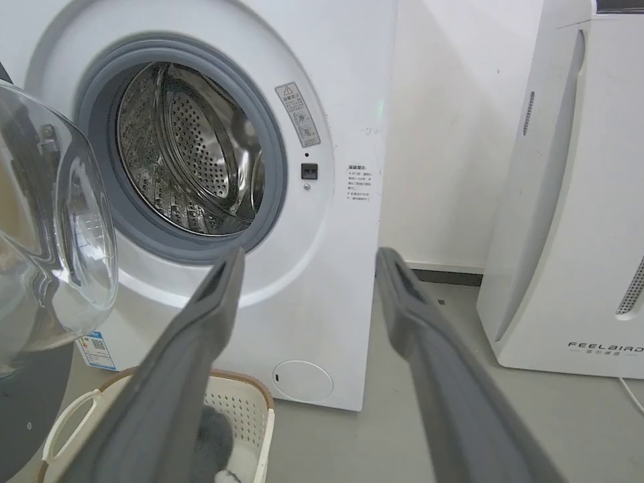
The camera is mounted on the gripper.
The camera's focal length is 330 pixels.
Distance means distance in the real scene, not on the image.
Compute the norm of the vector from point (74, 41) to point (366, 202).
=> around 45.1 centimeters
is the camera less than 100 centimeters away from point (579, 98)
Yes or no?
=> yes
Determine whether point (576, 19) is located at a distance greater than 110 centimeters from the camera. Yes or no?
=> no
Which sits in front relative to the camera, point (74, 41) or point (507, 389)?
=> point (74, 41)
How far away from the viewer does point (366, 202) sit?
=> around 43.4 centimeters
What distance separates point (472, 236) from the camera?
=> around 96.9 centimeters
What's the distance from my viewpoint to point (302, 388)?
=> around 61.6 centimeters
